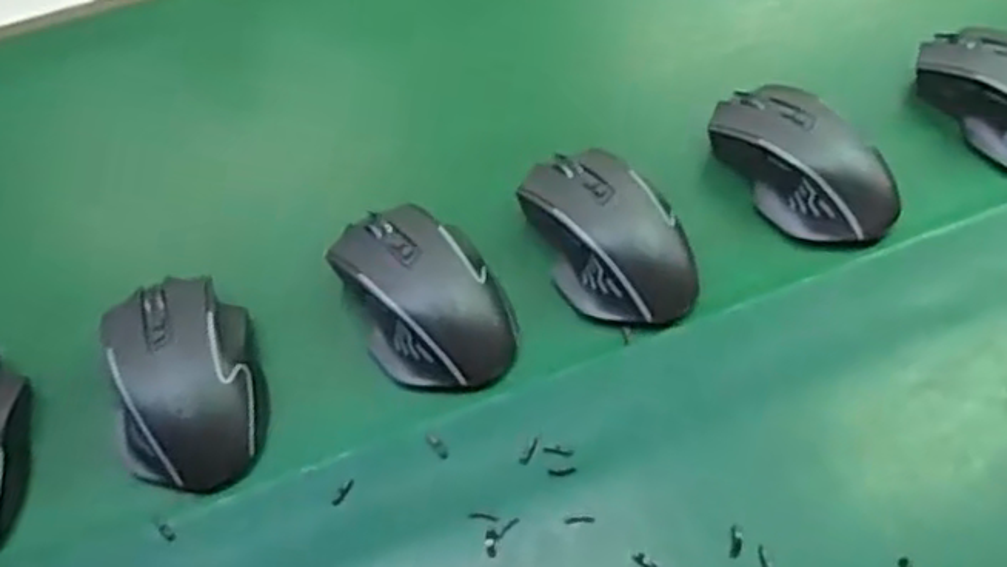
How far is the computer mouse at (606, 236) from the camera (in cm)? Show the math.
Opposite edges: (581, 151), (658, 325)
True span ≈ 10.3 cm
Apparent span = sqrt((658 - 581)^2 + (325 - 151)^2) = 190 px
Focal length ≈ 980 px
Distance from the camera = focal length * true span / apparent span = 980 * 10.3 / 190 = 53.1 cm
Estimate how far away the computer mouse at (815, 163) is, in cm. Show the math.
Opposite edges: (728, 97), (881, 238)
True span ≈ 11.8 cm
Apparent span = sqrt((881 - 728)^2 + (238 - 97)^2) = 208 px
Distance from the camera = focal length * true span / apparent span = 980 * 11.8 / 208 = 55.6 cm
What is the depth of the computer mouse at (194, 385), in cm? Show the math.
Opposite edges: (194, 276), (195, 493)
True span ≈ 10.9 cm
Apparent span = sqrt((195 - 194)^2 + (493 - 276)^2) = 217 px
Distance from the camera = focal length * true span / apparent span = 980 * 10.9 / 217 = 49.2 cm
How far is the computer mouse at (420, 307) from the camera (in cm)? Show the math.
Opposite edges: (386, 209), (470, 388)
True span ≈ 10.4 cm
Apparent span = sqrt((470 - 386)^2 + (388 - 209)^2) = 198 px
Distance from the camera = focal length * true span / apparent span = 980 * 10.4 / 198 = 51.5 cm
